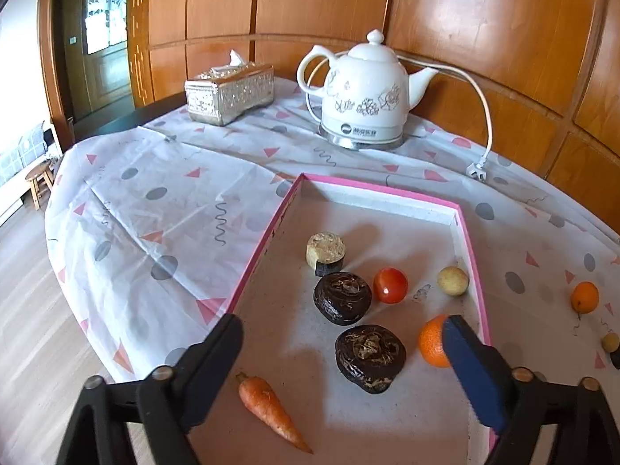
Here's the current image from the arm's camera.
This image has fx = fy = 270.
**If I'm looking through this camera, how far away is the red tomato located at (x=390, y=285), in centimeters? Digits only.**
20.7

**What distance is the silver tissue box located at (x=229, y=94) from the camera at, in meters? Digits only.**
0.427

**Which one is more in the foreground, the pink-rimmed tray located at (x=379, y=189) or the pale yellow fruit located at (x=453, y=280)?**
pale yellow fruit

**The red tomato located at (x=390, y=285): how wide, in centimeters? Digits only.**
2.8

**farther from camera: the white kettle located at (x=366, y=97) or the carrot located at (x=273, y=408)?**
white kettle

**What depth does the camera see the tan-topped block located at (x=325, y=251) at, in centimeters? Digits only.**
22.1

